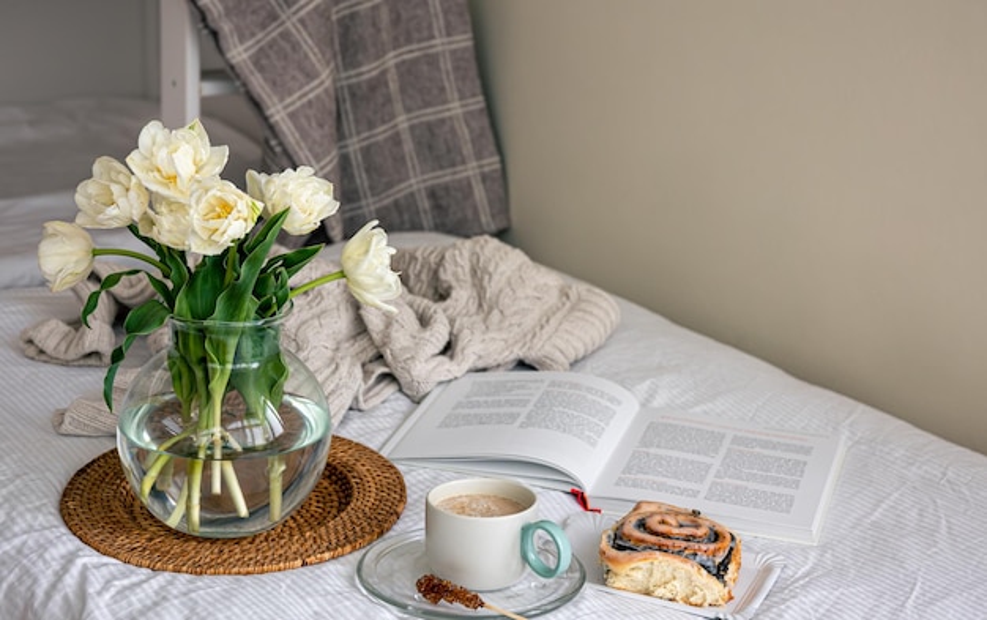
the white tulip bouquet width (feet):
1
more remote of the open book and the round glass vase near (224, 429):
open book
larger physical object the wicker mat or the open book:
open book
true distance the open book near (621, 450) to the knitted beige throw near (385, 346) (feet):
1
